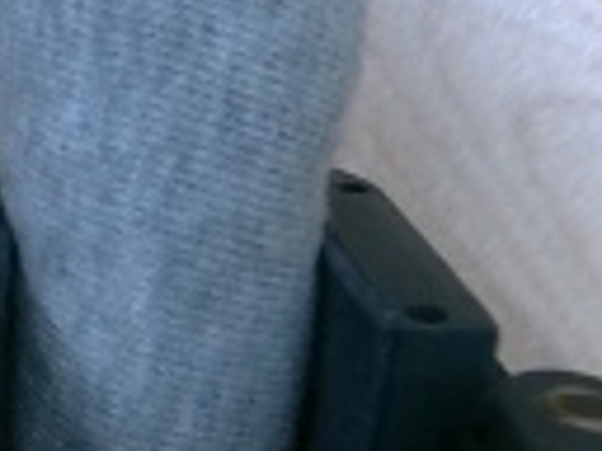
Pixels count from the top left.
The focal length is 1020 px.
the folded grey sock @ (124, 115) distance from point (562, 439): 3.6 cm.
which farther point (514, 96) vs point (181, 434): Point (514, 96).
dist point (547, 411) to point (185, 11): 3.7 cm.
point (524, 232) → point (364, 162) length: 1.8 cm.
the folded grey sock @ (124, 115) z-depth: 7.3 cm.
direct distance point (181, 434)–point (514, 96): 6.0 cm.
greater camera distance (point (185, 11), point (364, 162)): Point (364, 162).
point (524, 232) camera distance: 11.7 cm.
